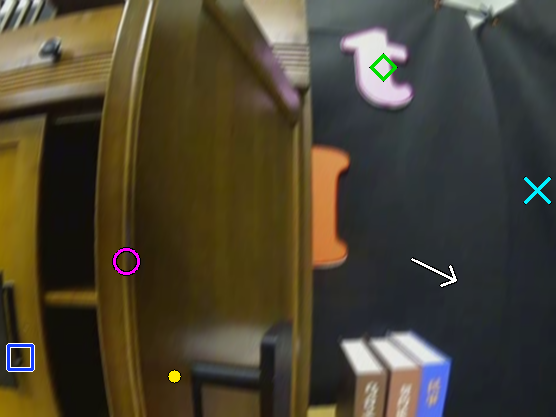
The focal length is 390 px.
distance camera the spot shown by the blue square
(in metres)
0.311 m
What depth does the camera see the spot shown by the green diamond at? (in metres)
0.950 m
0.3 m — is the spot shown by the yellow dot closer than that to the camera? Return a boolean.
True
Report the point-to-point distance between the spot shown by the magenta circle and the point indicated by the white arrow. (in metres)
0.917 m
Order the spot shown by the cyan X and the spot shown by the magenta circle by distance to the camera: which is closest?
The spot shown by the magenta circle
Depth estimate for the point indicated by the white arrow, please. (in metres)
0.868 m
